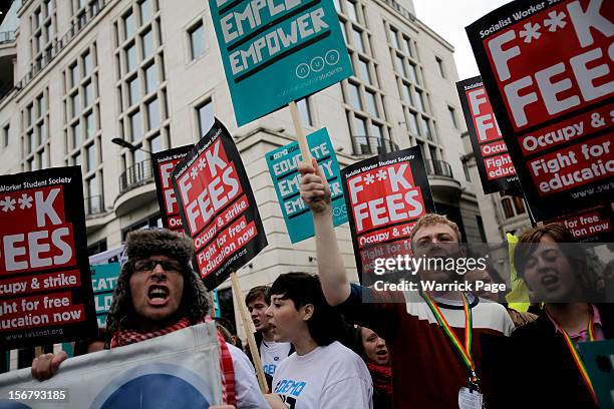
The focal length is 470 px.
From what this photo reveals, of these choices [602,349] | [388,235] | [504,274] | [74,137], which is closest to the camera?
[602,349]

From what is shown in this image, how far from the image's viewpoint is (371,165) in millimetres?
5465

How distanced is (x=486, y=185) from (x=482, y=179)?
0.26 feet

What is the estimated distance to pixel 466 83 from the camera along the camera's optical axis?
17.4 ft

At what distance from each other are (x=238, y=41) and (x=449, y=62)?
84.7 ft

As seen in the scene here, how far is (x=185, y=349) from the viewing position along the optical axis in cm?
173

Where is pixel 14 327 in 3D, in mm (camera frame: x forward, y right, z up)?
(3479, -2164, -910)

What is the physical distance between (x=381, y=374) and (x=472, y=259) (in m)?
1.56

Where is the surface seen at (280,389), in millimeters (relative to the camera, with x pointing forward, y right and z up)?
(2287, -129, -901)

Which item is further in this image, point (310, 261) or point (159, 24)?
point (159, 24)

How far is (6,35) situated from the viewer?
93.8 ft

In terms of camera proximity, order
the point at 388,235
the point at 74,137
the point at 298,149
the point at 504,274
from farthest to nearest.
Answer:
the point at 74,137 > the point at 298,149 > the point at 388,235 > the point at 504,274

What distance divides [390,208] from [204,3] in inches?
541

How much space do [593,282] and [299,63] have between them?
5.84 ft

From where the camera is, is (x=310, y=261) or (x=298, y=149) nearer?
(x=298, y=149)

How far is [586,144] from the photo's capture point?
91.9 inches

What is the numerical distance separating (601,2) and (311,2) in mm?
1485

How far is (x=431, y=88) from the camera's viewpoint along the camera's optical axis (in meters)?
23.7

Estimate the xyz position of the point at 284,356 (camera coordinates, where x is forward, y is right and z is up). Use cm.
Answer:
(396, -19, -128)

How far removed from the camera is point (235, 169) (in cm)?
404

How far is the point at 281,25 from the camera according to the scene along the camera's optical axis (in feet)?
8.85

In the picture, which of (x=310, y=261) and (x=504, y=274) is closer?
(x=504, y=274)

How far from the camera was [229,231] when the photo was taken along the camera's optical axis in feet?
13.3
